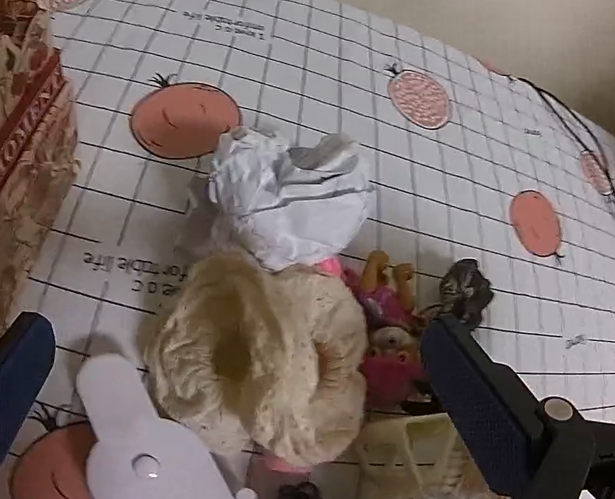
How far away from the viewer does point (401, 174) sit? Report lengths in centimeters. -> 30.6 cm.
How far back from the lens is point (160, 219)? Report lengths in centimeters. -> 22.8 cm.
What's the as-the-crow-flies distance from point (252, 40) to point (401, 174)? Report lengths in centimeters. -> 15.5 cm.
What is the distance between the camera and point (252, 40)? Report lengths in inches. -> 12.3 in.
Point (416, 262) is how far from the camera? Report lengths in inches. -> 10.9 in.
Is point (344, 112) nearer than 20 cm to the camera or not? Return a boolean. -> False
